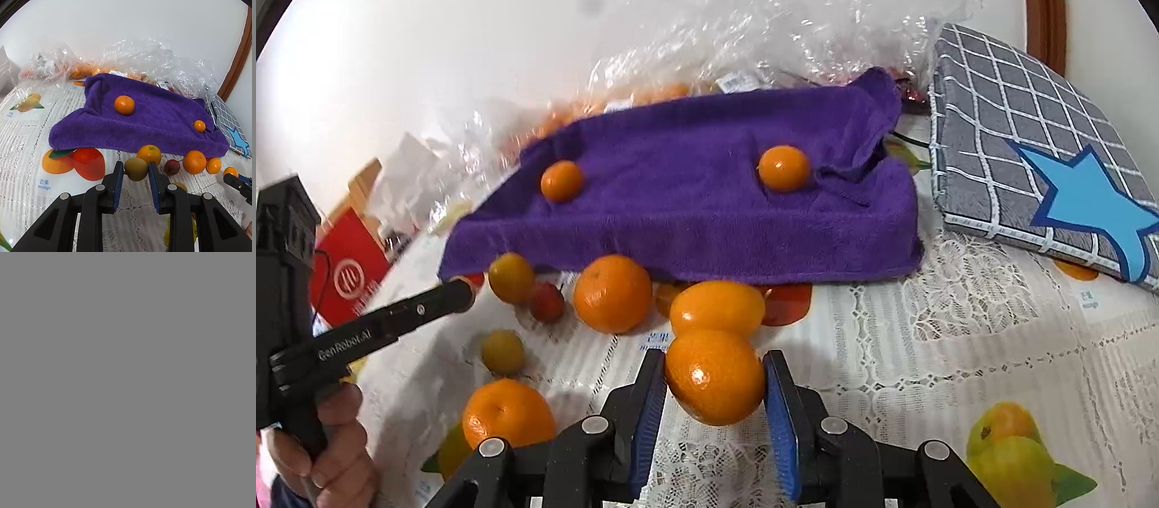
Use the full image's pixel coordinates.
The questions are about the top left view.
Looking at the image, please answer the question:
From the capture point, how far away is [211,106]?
15.10 inches

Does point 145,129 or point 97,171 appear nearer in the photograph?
point 97,171

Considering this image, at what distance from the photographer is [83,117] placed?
0.15m

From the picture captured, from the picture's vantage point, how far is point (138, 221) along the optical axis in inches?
3.88

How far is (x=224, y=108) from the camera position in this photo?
405mm

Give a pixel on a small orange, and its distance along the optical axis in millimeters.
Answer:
[199,126], 256 millimeters

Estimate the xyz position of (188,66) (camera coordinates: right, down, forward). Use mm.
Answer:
(219, -224, 351)

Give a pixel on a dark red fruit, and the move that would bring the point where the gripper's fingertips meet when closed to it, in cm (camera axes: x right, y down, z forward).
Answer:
(172, 167), offset (5.4, 1.4, 2.4)

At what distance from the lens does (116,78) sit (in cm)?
31.1

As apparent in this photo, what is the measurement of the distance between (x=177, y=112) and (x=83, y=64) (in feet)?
1.09

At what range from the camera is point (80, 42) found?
339 mm

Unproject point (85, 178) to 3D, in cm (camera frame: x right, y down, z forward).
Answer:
(-4.8, 5.9, 12.3)

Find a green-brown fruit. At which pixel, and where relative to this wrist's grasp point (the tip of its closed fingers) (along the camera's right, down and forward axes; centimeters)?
(136, 169), offset (-0.1, -0.2, -1.7)

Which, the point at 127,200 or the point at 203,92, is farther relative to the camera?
the point at 203,92

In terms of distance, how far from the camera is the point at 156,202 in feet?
0.23

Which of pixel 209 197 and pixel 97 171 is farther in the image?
pixel 97 171

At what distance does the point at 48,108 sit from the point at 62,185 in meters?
0.15

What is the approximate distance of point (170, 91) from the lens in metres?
0.34

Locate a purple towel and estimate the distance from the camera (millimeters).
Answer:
(147,118), 247 millimeters

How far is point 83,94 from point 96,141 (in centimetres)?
15.6

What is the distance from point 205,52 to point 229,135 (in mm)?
421
